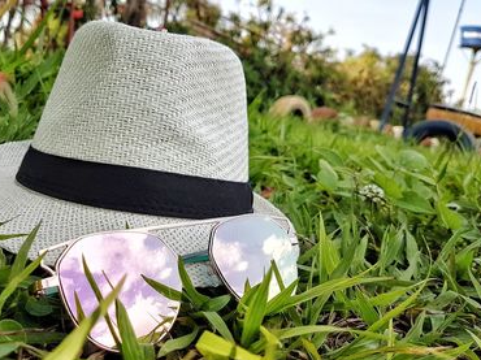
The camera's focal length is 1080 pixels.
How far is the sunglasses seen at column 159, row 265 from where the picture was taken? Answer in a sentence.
Measured from the camera, the sunglasses seen at column 159, row 265 is 61.8 cm away.
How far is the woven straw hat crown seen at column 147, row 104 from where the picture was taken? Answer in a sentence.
Measured from the camera, the woven straw hat crown seen at column 147, row 104 is 68.8 cm away.
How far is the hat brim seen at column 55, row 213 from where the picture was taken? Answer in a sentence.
Measured from the camera, the hat brim seen at column 55, row 213 is 66.6 cm away.
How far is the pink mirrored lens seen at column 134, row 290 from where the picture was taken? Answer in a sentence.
Measured from the camera, the pink mirrored lens seen at column 134, row 290 is 59.6 cm away.
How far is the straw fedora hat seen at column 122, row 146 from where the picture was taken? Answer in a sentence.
Measured from the camera, the straw fedora hat seen at column 122, row 146 is 67.8 cm away.
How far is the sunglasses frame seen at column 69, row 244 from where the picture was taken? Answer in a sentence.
Measured from the camera, the sunglasses frame seen at column 69, row 244 is 59.4 cm away.
